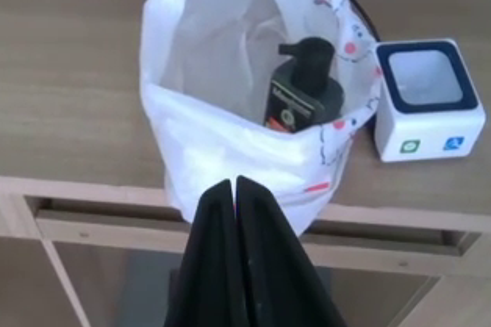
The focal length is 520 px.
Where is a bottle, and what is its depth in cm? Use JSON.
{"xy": [305, 93], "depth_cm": 45.4}
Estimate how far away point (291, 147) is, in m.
0.413
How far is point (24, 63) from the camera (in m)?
0.614
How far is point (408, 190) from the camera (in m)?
0.515
